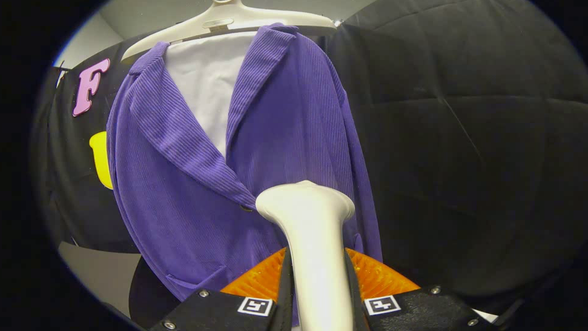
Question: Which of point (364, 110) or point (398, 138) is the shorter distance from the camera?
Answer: point (398, 138)

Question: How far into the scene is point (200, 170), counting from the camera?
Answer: Looks like 18.1 cm.

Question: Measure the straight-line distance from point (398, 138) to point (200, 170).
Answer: Straight line: 56.6 cm.

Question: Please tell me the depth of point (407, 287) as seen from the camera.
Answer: Its depth is about 6.7 cm.

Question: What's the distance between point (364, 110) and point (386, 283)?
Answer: About 70.4 cm apart.

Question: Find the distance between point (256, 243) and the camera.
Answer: 21.1 cm or so.

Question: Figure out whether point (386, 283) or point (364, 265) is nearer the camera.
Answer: Closer: point (386, 283)

